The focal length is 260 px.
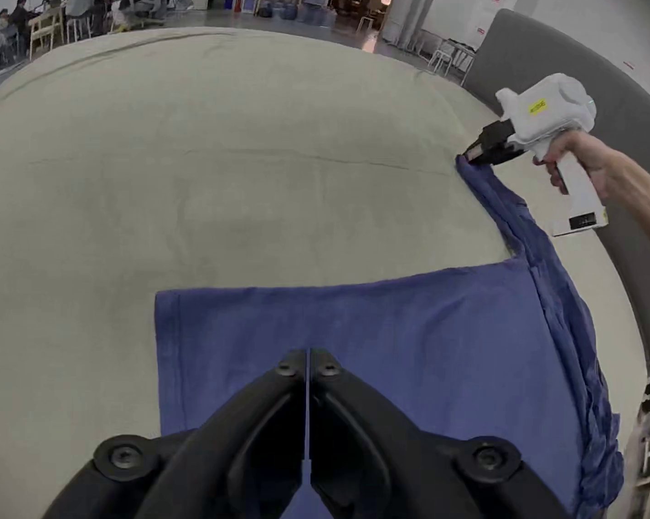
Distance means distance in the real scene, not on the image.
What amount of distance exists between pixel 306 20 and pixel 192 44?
218.65 inches

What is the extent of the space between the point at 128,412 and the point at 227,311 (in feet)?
0.328

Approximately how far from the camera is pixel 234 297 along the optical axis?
0.177m

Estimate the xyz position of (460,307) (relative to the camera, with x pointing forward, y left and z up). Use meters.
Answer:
(0.224, -0.129, -0.048)

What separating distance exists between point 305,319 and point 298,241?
0.069m

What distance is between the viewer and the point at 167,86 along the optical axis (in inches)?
12.27

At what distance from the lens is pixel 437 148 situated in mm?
409

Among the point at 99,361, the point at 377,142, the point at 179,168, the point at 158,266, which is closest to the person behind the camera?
the point at 99,361

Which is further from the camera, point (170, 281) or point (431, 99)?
point (431, 99)

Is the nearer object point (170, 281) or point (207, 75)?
point (170, 281)

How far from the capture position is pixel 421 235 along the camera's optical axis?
268 millimetres

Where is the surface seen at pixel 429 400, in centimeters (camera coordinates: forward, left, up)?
(17.4, -8.2, -11.0)

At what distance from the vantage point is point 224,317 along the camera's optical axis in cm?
16.7

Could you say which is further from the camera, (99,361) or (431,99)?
(431,99)

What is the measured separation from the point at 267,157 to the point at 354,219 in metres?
0.120

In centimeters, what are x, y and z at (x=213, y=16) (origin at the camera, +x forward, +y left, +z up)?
(314.6, 206.5, 466.7)

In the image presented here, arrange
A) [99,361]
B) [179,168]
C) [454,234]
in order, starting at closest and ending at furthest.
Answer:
[99,361] < [179,168] < [454,234]

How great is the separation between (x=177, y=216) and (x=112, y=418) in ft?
0.555

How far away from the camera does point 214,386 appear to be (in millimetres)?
142

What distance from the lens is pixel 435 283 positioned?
0.770 feet

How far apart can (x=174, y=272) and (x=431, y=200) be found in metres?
0.298

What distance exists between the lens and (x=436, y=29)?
4626 millimetres

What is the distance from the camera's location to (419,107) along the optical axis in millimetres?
522
